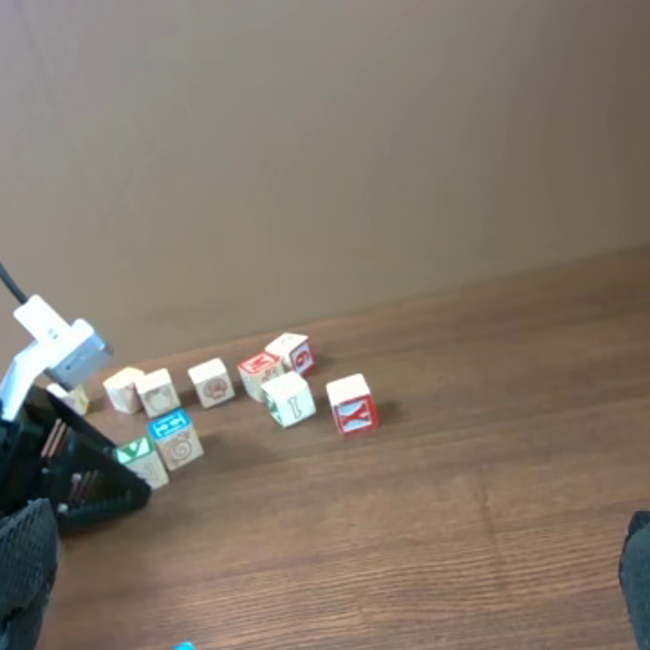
The distance from the camera to the pale wooden red-bordered cube at <351, 398> is 43.2 cm.
Measured in 3D, the distance from the pale wooden alphabet-cube tower at <286, 390> to the pale wooden red-bordered cube at <351, 398> is 6.0 cm.
The physical width of the pale wooden red-bordered cube at <351, 398> comes out to 3.2 cm.
